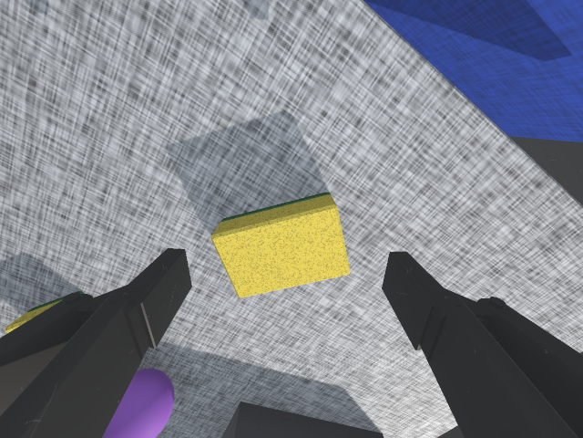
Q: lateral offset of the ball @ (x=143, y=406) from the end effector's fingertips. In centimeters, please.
Left 13.6 centimeters.
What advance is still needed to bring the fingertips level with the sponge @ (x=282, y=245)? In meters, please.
0.040 meters.
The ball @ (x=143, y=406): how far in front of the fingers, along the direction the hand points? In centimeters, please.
2.7 centimeters.
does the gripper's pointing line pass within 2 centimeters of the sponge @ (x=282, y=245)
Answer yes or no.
Yes.
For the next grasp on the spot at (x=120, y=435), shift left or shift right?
Left.
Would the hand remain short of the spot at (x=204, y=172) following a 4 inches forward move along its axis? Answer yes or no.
No.
